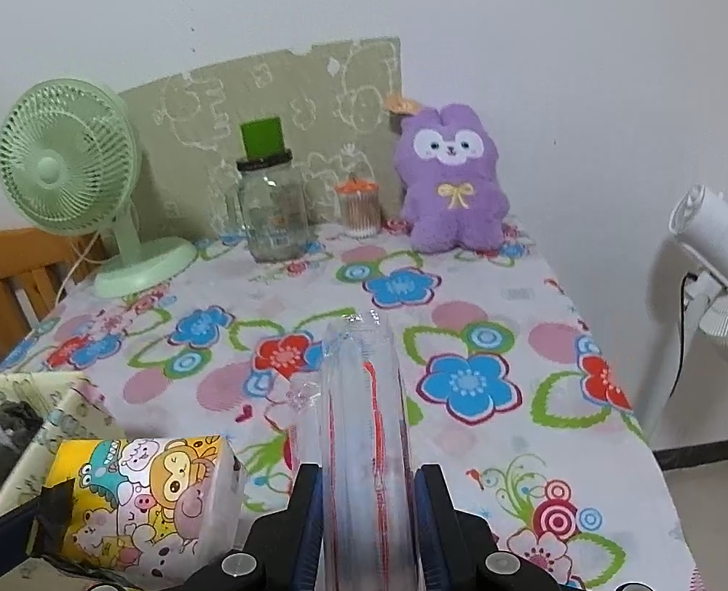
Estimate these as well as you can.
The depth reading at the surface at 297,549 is 77 millimeters.
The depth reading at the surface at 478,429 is 294 millimeters.
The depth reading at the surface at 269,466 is 284 millimeters.
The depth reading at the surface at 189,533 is 108 millimeters.
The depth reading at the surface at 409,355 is 378 millimeters.
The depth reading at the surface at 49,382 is 238 millimeters.
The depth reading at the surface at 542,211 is 678 millimeters.
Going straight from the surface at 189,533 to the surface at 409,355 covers 285 millimeters.
